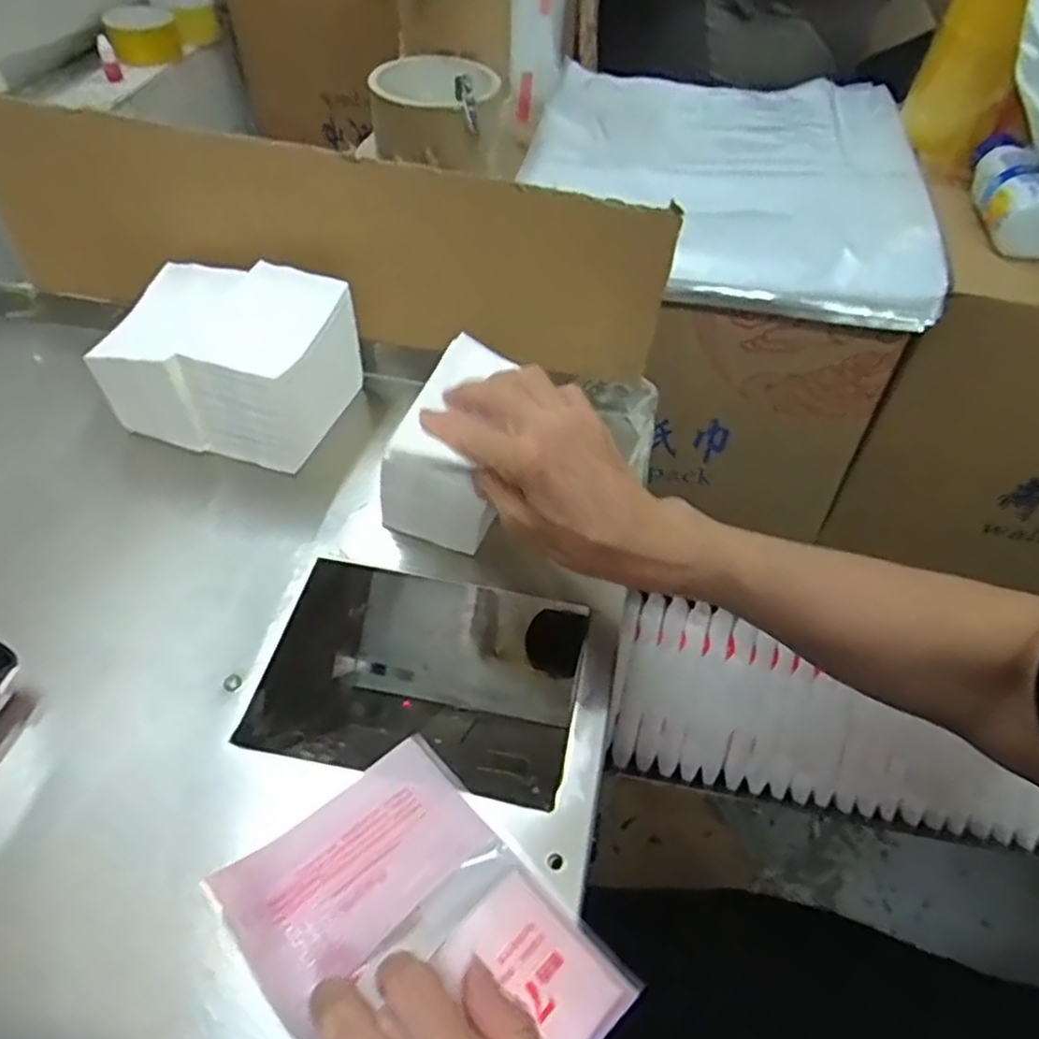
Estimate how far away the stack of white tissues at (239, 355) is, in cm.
50.6
